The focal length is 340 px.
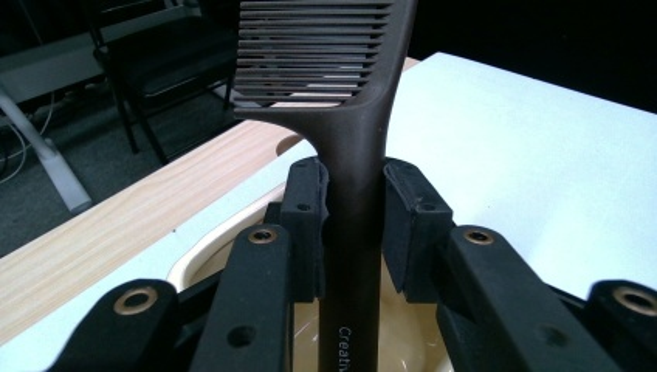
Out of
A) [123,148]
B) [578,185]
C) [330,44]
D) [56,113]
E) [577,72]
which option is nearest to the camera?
[330,44]

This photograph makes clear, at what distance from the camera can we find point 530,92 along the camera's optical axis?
37.7 centimetres

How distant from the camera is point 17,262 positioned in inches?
10.26

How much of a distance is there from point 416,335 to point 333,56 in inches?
6.26

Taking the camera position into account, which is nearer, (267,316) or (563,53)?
(267,316)

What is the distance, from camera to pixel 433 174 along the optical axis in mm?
287

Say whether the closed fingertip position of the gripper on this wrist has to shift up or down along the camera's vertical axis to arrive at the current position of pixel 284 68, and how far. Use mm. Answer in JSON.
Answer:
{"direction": "up", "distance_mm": 37}

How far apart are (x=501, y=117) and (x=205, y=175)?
304 millimetres

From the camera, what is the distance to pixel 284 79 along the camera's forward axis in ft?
0.329

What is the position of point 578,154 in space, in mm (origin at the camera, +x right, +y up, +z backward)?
(226, 29, -301)

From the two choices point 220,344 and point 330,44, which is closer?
point 220,344

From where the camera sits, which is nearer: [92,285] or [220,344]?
[220,344]

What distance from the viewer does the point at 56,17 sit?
1.306 meters

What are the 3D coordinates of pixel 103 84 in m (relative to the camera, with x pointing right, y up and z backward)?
(-1.100, 0.497, -1.626)

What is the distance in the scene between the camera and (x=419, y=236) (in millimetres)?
80

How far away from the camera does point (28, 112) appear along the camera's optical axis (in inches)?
54.11

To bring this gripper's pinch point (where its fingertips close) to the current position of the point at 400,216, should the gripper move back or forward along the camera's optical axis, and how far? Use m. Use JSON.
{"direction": "back", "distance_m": 0.024}

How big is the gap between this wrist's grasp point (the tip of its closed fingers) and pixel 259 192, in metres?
0.178

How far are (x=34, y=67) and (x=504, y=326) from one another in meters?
1.553

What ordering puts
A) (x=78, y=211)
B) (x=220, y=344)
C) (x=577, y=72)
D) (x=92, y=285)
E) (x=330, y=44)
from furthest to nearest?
(x=78, y=211) > (x=577, y=72) > (x=92, y=285) > (x=330, y=44) > (x=220, y=344)

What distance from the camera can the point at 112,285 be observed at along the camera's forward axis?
8.69 inches

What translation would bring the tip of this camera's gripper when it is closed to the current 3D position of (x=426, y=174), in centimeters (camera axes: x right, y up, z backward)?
(7.4, 1.2, -17.6)

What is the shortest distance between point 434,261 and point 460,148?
0.254 m

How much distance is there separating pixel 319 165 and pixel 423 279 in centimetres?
4.3

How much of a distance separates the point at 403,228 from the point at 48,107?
183.6 centimetres

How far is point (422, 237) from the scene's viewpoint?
0.080 metres

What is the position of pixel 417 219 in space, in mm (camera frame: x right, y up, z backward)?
(21, -8, -79)
